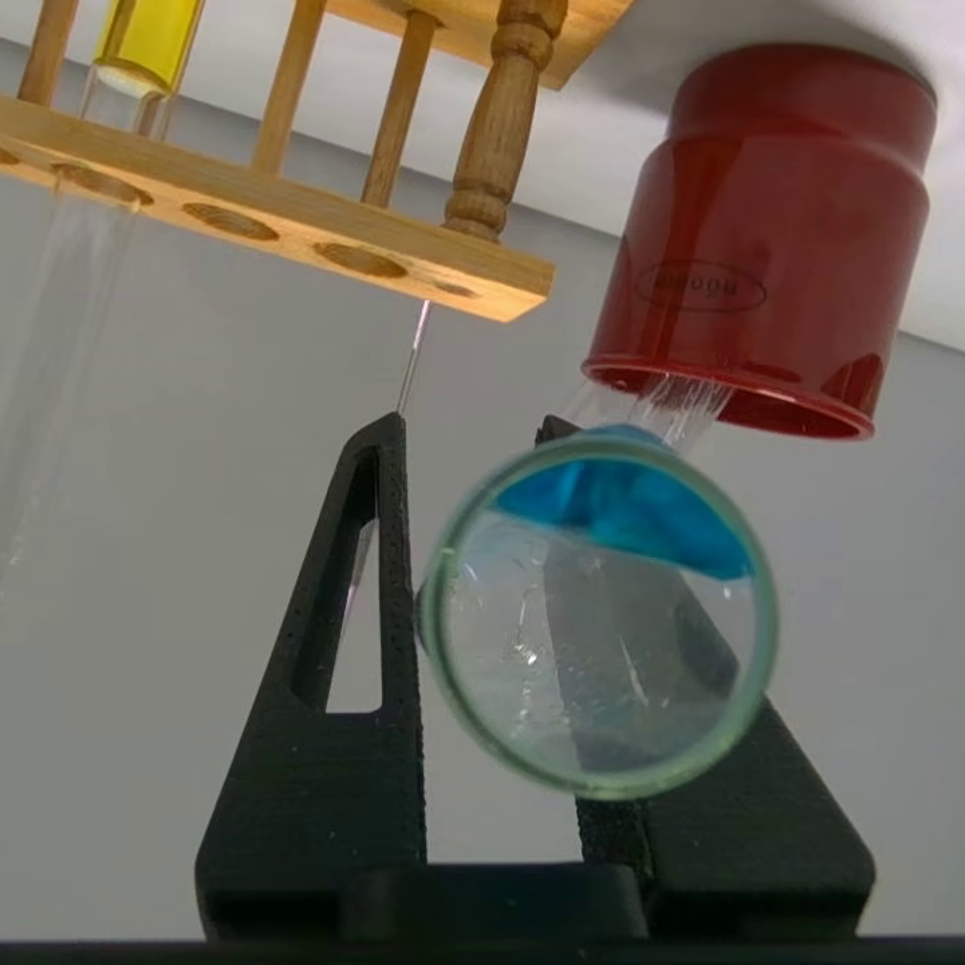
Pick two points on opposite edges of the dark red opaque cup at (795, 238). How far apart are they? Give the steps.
Actual size ≈ 7.4 cm
Edges: (635, 193), (910, 271)
Size in pixels = √((910 − 635)² + (271 − 193)²) = 286 px
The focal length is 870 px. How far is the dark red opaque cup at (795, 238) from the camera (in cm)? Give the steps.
Distance = focal length × actual size / size in pixels = 870 × 7.4 / 286 = 22.5 cm
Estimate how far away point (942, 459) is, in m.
0.459
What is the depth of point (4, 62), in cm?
37.4
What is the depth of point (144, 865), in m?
0.403
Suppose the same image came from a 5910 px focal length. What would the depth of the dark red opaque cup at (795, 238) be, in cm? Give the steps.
Distance = focal length × actual size / size in pixels = 5910 × 7.4 / 286 = 152.9 cm
